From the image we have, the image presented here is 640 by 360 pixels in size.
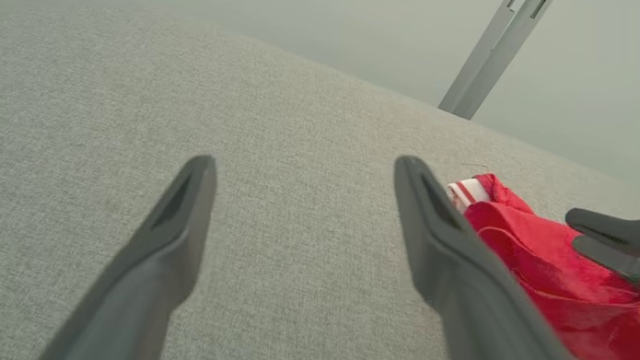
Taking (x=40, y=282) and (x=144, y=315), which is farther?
(x=40, y=282)

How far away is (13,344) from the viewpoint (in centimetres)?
18.4

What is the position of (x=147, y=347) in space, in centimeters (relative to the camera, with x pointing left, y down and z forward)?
(2.7, 2.6, 6.9)

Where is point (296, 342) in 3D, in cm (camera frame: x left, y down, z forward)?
(1.2, 8.2, 23.4)

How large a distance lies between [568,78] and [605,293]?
0.669m

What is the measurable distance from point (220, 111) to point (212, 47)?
0.127m

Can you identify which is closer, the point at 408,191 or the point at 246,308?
the point at 408,191

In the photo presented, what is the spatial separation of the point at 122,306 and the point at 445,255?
0.055 meters

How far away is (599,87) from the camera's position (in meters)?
0.840

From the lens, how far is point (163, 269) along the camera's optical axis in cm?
7.5

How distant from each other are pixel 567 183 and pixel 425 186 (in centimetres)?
47.3

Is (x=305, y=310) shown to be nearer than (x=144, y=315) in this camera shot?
No

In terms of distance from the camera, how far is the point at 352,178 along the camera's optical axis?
0.347 meters

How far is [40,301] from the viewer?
0.199 m

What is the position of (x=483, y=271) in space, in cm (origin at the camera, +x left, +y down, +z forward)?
(-2.7, 1.5, 7.8)

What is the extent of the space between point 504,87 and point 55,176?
80.4cm

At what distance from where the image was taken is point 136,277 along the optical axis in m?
0.072

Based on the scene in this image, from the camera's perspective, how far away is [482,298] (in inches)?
2.94

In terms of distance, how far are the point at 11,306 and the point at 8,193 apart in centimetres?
6.7

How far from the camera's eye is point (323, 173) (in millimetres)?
337

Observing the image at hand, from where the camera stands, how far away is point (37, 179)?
24.1 cm

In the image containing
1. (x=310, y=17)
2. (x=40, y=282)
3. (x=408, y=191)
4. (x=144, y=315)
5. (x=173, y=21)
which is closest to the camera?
(x=144, y=315)

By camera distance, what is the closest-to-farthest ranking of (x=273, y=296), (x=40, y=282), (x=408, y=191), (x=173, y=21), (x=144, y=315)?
(x=144, y=315), (x=408, y=191), (x=40, y=282), (x=273, y=296), (x=173, y=21)
